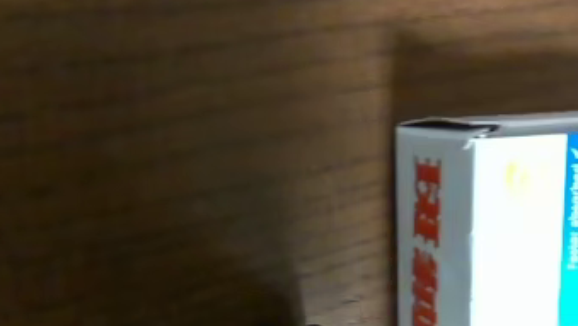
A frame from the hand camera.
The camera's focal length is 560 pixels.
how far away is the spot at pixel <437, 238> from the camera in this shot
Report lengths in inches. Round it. about 4 in
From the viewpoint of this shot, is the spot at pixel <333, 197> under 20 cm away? yes
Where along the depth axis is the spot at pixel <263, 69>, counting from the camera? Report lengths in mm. about 94 mm
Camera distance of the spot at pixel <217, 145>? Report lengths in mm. about 92 mm
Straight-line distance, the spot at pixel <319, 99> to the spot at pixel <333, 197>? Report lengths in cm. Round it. about 2 cm
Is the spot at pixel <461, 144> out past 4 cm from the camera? yes
